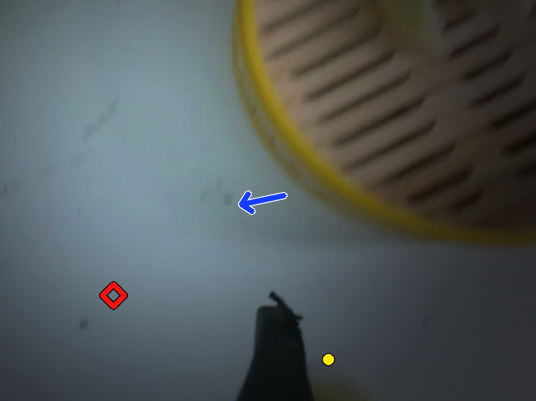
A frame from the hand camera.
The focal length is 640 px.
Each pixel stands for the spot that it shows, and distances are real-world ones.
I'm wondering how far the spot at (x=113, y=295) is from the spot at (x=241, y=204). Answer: 3.2 inches.
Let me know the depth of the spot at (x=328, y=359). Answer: 3.9 inches.
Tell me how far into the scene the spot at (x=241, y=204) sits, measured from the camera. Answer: 13.1 inches.
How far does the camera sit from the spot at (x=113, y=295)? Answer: 12.7 inches.
